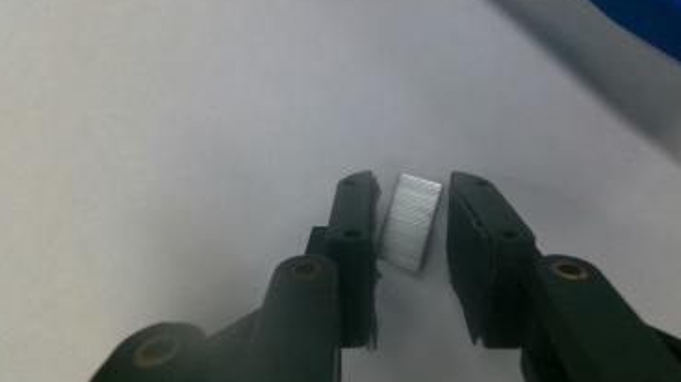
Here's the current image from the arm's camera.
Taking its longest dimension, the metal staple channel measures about 2.4 cm.
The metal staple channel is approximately 1.1 cm in width.
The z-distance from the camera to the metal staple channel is 11.0 cm.
